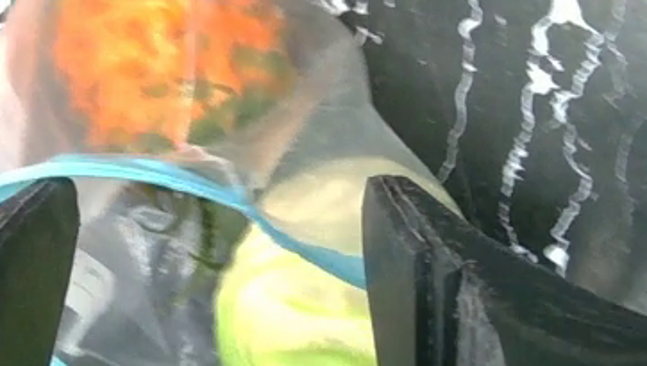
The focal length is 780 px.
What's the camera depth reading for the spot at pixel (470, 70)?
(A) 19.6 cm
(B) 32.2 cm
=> B
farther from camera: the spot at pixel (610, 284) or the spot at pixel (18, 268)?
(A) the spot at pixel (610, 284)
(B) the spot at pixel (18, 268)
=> A
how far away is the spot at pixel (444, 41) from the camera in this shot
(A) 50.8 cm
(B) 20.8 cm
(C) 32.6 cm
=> C
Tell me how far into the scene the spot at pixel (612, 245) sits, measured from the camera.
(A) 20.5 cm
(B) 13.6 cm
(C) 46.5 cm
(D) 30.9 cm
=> D
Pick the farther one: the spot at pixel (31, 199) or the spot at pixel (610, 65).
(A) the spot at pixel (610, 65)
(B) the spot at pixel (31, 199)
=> A
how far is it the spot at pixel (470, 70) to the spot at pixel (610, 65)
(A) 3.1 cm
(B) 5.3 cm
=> B
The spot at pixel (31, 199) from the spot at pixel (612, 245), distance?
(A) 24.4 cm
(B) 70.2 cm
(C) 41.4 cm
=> A
